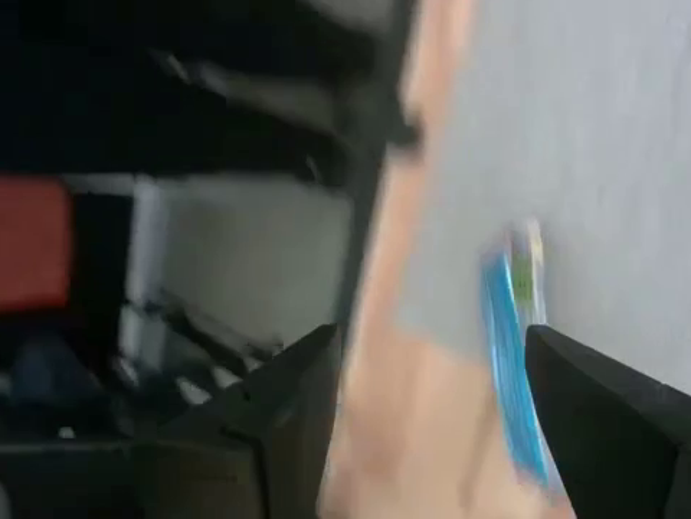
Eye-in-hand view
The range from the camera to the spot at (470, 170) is 26.3 cm.
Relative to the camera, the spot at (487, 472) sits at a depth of 26.9 cm.
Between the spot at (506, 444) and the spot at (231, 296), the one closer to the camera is the spot at (506, 444).
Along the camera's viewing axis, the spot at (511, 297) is 24.4 cm out.
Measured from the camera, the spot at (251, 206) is 147.1 cm away.
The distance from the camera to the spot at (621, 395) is 6.6 cm.
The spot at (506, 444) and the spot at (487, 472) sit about 2.3 cm from each other.
